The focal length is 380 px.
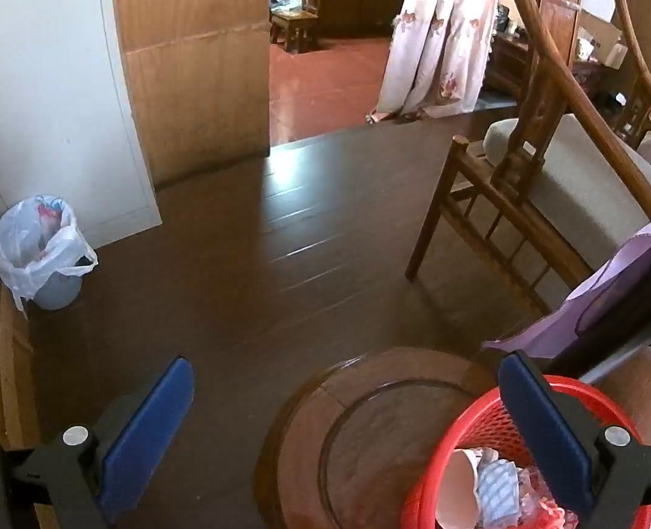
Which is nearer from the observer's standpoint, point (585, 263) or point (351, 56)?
point (585, 263)

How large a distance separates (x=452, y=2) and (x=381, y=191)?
1.033 meters

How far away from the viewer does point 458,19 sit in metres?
1.422

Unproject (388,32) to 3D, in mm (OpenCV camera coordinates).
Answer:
(554, -2126, 2952)

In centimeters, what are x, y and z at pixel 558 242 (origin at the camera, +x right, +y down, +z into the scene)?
(39.8, -3.4, 55.7)

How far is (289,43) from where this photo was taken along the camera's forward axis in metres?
2.575

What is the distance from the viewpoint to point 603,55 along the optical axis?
1.525 m

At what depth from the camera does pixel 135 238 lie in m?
1.039

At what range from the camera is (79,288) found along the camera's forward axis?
0.896m

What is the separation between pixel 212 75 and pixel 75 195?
636 mm

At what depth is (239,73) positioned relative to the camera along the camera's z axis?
121.1cm

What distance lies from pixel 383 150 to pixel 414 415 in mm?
1213

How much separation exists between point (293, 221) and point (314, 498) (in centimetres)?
89.1

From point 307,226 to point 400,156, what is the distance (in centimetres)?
54.3

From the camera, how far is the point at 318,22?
2.609 meters

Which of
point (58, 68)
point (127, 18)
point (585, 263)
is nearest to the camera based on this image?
point (585, 263)

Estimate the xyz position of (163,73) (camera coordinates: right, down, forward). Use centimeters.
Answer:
(-55.2, -63.1, 106.4)

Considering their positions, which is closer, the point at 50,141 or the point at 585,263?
the point at 585,263

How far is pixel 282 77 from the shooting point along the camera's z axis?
2163mm

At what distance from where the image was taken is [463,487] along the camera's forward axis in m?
0.270

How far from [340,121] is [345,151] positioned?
1.673 ft

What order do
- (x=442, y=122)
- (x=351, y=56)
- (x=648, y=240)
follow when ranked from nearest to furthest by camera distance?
(x=648, y=240), (x=442, y=122), (x=351, y=56)

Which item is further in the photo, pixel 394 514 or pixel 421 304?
pixel 421 304
